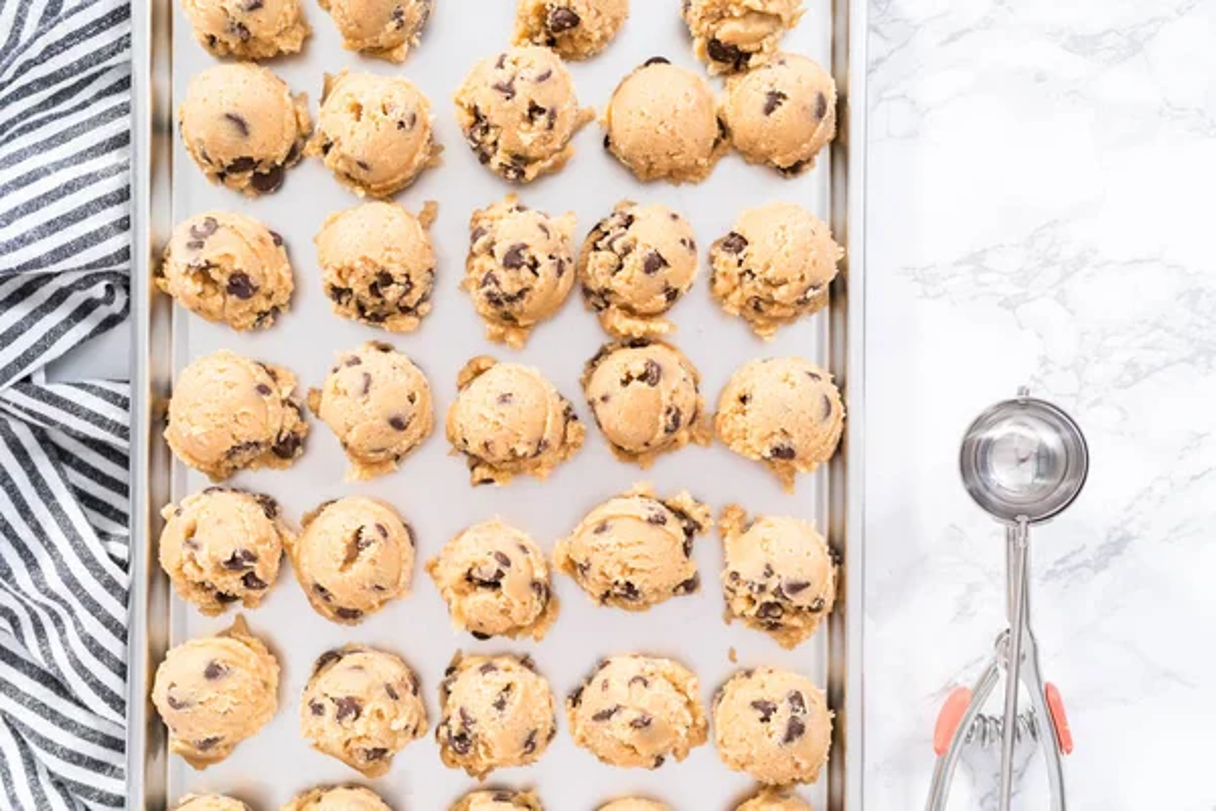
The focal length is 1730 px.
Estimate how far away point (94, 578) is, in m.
0.637
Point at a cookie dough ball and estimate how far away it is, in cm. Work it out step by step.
Location: (635, 548)
Edge pixels: (560, 570), (712, 524)
Apparent span = sqrt((712 - 560)^2 + (570 - 524)^2) = 159 px
Actual span ≈ 5.4 cm
Depth = focal length * actual span / apparent span = 1730 * 5.4 / 159 = 58.8 cm
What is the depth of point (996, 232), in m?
0.642
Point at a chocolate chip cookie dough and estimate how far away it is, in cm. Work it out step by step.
Location: (215, 694)
Edge pixels: (177, 753), (252, 635)
Apparent span = sqrt((252 - 177)^2 + (753 - 635)^2) = 140 px
Actual span ≈ 4.7 cm
Depth = focal length * actual span / apparent span = 1730 * 4.7 / 140 = 58.1 cm
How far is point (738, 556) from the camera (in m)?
0.591
